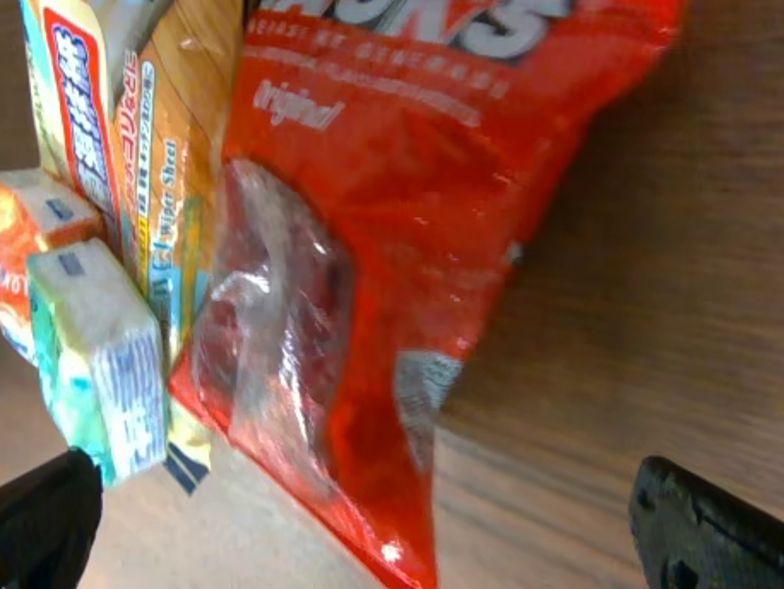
> What translation, sideways and vertical only, points the jaws at the packet at column 427, row 83? Reply in plain English.
Aligning the claw with the packet at column 427, row 83 in the gripper's frame takes 0.01 meters right and 0.06 meters up.
